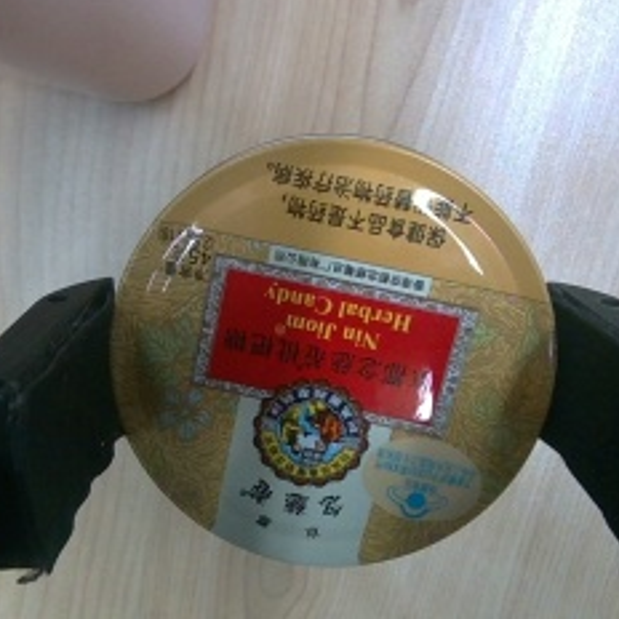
To grasp the round tin, the gripper must open about sixty-seven millimetres.
Seen from the camera, the round tin lies at a depth of eighty-six millimetres.
